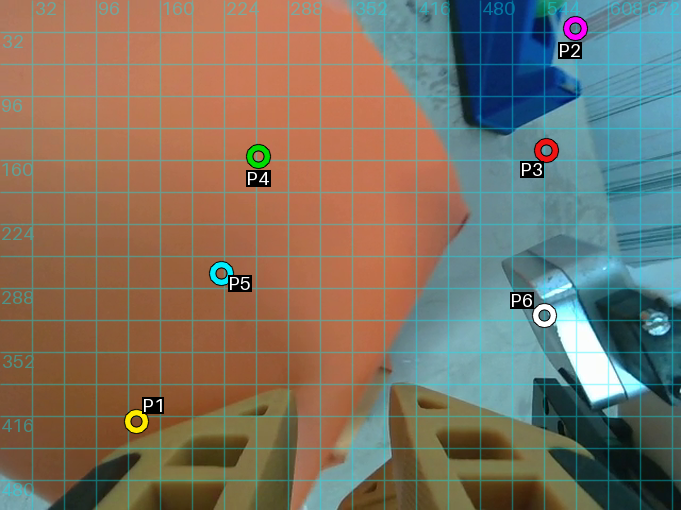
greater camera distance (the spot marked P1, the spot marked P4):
the spot marked P4
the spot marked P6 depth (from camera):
11.5 centimeters
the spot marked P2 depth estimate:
56.6 centimeters
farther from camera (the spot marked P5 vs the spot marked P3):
the spot marked P3
